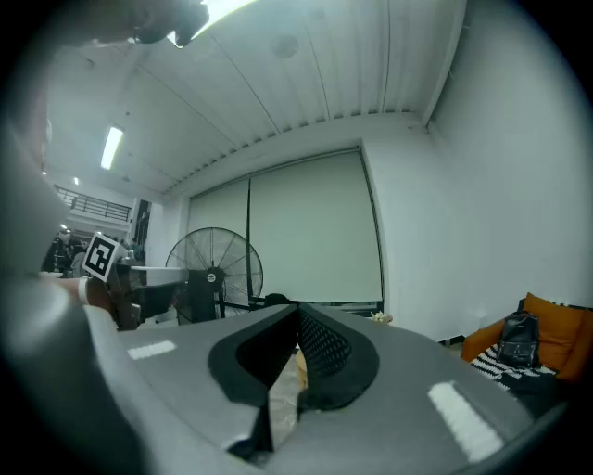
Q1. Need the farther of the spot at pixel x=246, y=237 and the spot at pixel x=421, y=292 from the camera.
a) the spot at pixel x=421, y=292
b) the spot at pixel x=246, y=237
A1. b

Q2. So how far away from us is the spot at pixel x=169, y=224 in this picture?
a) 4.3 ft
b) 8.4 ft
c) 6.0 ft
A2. b

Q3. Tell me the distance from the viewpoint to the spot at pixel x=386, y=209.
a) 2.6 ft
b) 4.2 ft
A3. b

